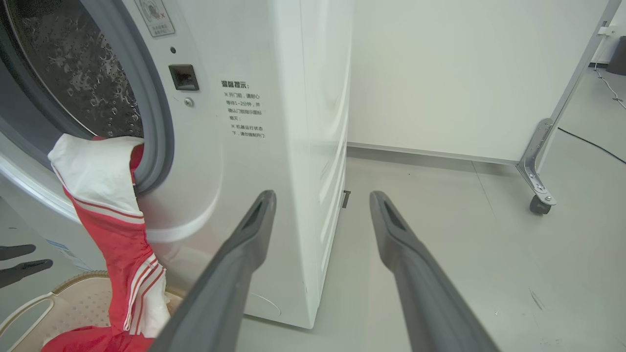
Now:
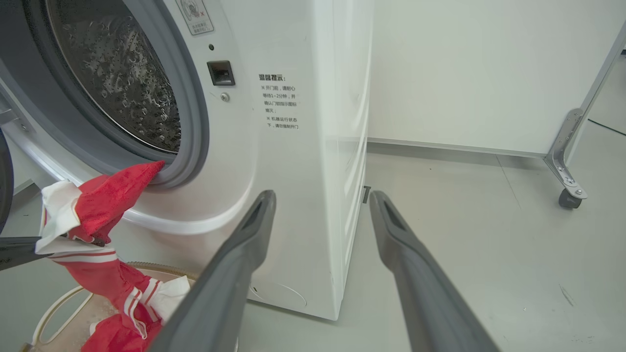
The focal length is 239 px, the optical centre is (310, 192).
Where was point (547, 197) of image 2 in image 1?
[519, 203]
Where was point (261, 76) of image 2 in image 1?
[224, 83]
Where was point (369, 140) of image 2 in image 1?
[349, 144]
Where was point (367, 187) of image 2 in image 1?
[347, 192]
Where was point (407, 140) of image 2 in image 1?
[386, 146]
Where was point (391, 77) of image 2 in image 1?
[371, 83]
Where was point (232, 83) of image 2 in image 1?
[195, 88]
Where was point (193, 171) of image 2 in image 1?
[159, 178]
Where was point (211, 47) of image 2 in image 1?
[173, 50]
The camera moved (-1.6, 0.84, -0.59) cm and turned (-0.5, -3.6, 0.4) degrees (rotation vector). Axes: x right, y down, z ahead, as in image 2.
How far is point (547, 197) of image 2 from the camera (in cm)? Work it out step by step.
In image 1: (519, 203)
Lens distortion: too large to triangulate
Depth: about 70.1 cm
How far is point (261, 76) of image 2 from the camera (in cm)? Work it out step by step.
In image 1: (224, 83)
Lens distortion: small
With the camera's turn undone = (224, 83) rotated by (0.5, 3.6, -0.4) degrees = (240, 83)
Shift in x = 240 - 261 = -21 px
Pixels from centre = 240 - 310 = -70 px
Depth = (focal length * move right - pixels from centre * move ahead) / shift = (239 * (-1.6) - (-70) * (-0.59)) / (-21) = (-382.4 - 41.3) / (-21) = -423.7 / (-21) = 20.2 cm
